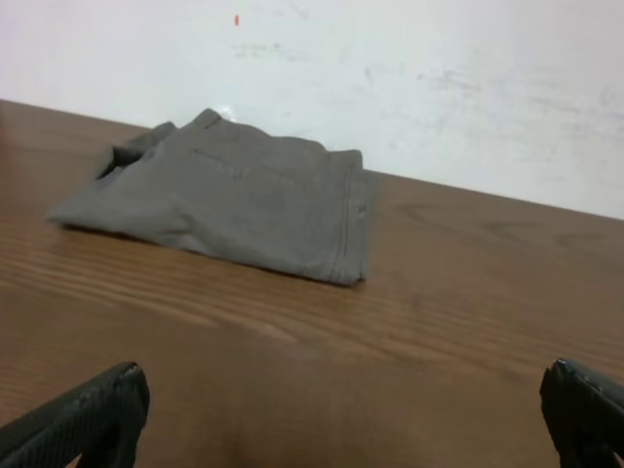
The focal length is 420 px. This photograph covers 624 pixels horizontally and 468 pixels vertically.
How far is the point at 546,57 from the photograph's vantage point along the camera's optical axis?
49.9 centimetres

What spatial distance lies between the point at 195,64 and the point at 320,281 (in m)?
0.370

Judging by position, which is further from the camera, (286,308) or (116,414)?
(286,308)

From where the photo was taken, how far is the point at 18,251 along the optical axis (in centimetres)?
38.0

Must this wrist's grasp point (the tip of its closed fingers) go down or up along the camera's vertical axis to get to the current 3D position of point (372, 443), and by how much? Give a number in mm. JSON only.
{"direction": "down", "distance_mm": 98}

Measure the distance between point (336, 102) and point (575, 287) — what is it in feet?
1.223

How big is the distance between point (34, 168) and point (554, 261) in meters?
0.609

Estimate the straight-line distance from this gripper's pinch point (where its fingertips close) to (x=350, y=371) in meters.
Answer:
0.224

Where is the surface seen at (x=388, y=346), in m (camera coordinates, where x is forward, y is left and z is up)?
(0.333, -0.061, -0.090)

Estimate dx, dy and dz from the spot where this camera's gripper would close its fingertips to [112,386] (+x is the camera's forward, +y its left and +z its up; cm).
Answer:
(-1.0, 4.6, 0.4)

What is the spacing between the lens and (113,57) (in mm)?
596

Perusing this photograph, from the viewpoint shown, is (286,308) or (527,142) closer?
(286,308)

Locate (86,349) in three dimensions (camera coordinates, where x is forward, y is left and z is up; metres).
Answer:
(0.301, 0.154, -0.079)

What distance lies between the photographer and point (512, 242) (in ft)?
1.630

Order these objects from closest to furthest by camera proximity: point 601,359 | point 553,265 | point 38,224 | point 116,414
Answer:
point 116,414 → point 601,359 → point 38,224 → point 553,265

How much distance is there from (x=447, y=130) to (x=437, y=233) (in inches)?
6.47

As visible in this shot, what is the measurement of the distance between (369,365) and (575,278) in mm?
284

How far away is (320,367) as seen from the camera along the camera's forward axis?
30.9 centimetres

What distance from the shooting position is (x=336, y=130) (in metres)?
0.595

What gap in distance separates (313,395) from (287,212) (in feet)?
0.696

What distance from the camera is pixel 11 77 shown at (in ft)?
2.100

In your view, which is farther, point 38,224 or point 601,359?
point 38,224

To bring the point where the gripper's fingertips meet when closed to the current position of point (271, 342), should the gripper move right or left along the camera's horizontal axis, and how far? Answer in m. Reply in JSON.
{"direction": "left", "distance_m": 0.037}

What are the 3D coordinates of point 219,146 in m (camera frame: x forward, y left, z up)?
(0.514, 0.109, 0.105)

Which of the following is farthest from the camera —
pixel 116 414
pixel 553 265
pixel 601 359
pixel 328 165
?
pixel 328 165

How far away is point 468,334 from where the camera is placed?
0.353 metres

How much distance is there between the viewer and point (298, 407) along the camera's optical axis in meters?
0.279
